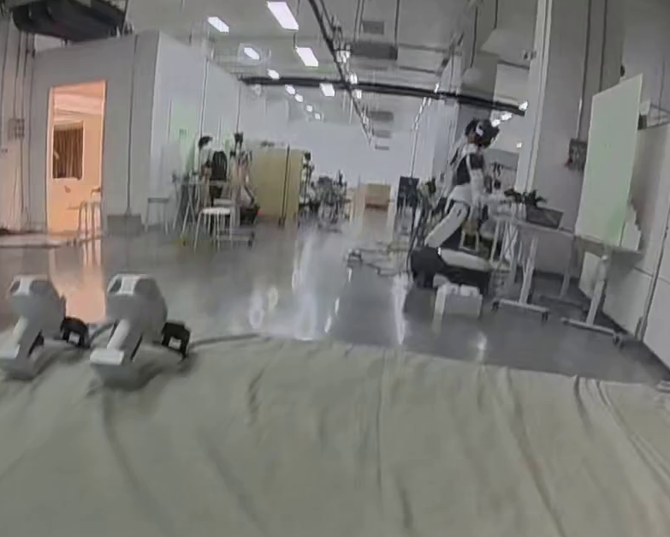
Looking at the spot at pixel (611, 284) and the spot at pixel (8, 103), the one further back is the spot at pixel (8, 103).
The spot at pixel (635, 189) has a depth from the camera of 3.8 m.
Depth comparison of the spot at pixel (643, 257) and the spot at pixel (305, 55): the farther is the spot at pixel (305, 55).
